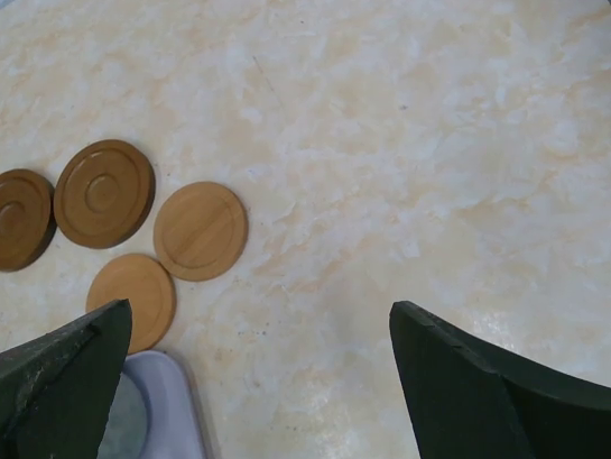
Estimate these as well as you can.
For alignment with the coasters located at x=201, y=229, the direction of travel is left.
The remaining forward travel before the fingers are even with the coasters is 18 cm.
